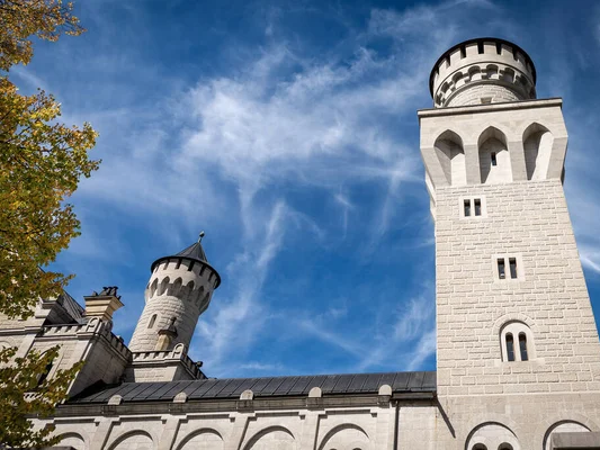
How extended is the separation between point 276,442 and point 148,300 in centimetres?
2355

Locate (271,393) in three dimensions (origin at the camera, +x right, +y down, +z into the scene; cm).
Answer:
(-128, 768, 2445)

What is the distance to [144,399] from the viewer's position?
25702 mm

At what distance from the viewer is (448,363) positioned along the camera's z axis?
20.5m

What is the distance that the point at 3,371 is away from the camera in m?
13.3

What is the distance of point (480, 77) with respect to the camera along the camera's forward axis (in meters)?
31.3

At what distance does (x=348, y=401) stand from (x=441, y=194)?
1093 cm

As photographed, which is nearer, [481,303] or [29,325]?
[481,303]

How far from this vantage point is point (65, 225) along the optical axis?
13.2 meters

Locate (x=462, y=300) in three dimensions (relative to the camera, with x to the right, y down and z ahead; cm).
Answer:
(676, 317, 2216)

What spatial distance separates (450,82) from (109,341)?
1014 inches

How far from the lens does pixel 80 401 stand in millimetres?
26804

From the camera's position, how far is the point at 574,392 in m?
18.6

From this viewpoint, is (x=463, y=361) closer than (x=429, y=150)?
Yes

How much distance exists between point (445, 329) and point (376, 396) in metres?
3.89

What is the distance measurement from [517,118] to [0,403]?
2513 cm

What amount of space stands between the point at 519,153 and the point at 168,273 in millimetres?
27775

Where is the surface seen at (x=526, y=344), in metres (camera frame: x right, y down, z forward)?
(8.71, 4.61, 20.41)

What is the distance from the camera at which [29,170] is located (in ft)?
41.1

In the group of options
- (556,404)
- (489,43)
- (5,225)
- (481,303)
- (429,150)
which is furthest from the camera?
(489,43)

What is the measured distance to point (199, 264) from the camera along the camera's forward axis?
43360 mm

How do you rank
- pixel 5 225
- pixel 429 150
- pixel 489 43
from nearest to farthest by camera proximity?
pixel 5 225 → pixel 429 150 → pixel 489 43

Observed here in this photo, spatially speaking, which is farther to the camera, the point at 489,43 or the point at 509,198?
the point at 489,43
